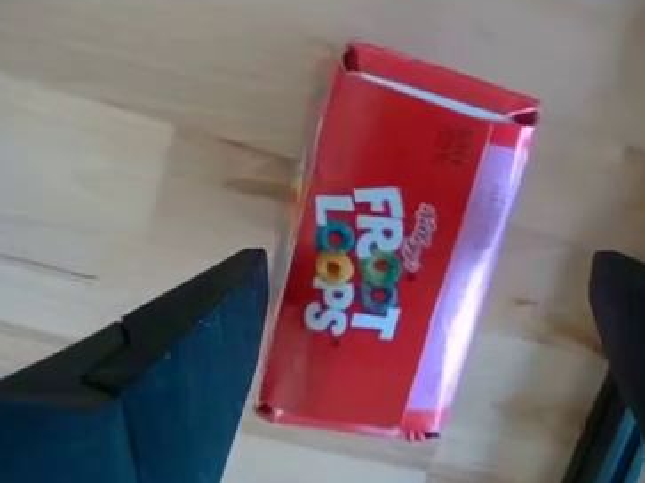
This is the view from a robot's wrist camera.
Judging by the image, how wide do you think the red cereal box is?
Maybe 3.8 cm.
